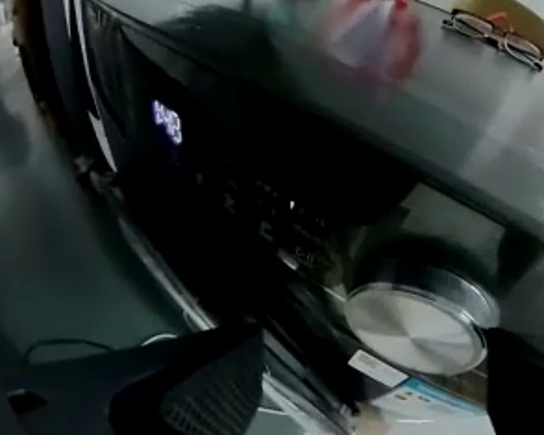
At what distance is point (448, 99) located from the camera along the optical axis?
0.313ft

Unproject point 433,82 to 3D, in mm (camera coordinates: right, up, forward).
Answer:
(70, 62, 103)

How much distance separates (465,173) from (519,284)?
44 mm

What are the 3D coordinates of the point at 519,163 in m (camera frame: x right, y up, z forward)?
(0.088, 0.019, 0.074)

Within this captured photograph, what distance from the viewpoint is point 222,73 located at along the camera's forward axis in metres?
0.107

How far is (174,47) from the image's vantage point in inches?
4.76

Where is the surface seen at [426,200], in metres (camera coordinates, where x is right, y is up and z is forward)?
(0.053, 0.005, 0.087)

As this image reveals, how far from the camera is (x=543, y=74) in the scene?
0.195 meters

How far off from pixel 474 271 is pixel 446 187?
0.031 meters

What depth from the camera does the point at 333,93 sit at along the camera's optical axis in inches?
3.73

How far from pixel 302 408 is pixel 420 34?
0.334 m

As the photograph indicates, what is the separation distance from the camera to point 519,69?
136 mm

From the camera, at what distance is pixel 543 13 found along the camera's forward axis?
0.675 metres

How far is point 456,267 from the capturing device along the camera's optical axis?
80mm

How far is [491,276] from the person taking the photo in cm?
7.3
